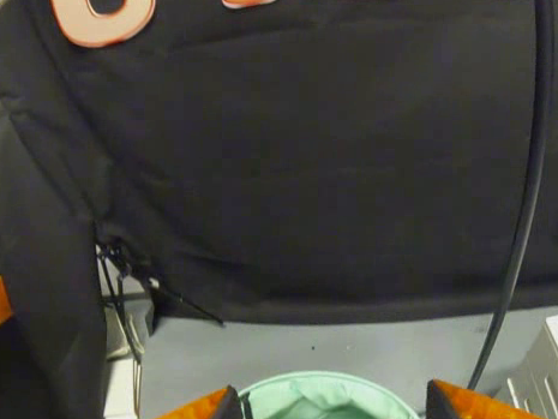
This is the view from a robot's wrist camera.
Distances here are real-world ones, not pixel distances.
The spot at pixel (141, 94) to the spot at pixel (552, 342), how far? -> Approximately 102.8cm.
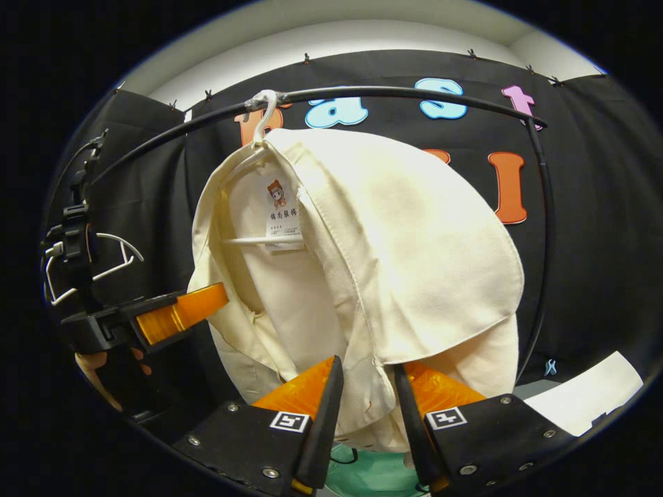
The spot at pixel (306, 110) to the spot at pixel (393, 199), how far? -> Approximately 90.1cm.
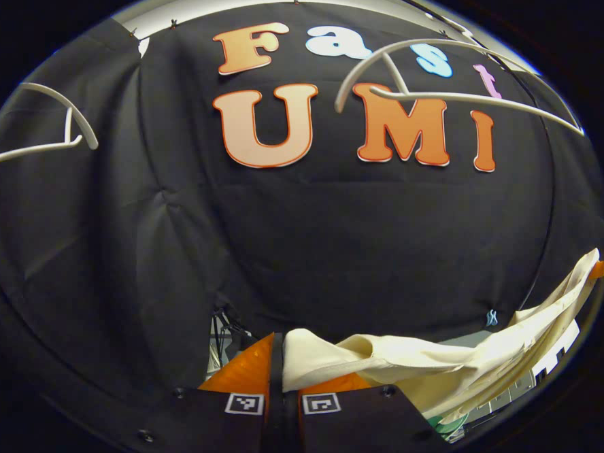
The spot at pixel (316, 113) to the spot at pixel (455, 232), how far? -> Approximately 68.2cm.
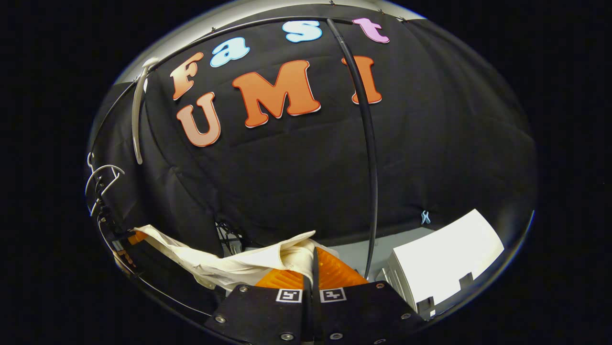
The spot at pixel (421, 250) to the spot at pixel (318, 182), how far? -> Approximately 66.2cm.
